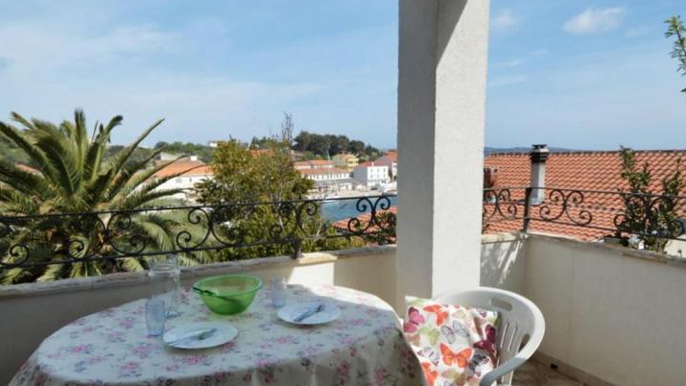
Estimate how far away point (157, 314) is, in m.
1.430
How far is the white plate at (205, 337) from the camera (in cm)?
137.9
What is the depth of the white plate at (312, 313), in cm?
158.2
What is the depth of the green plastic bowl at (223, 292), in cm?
160.7
